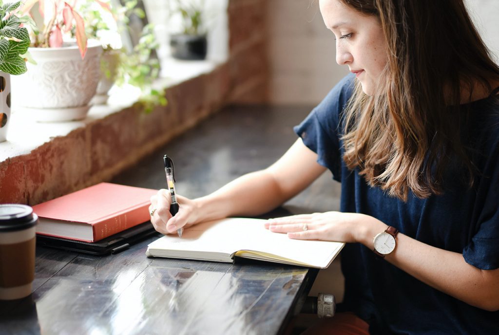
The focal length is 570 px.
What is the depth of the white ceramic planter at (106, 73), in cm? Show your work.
Opposite edges: (112, 48), (100, 105)
Physical size ~ 18.1 cm
Size in the image = sqrt((112 - 100)**2 + (105 - 48)**2) = 58 px
Depth = focal length * physical size / size in the image = 570 * 18.1 / 58 = 177.9 cm
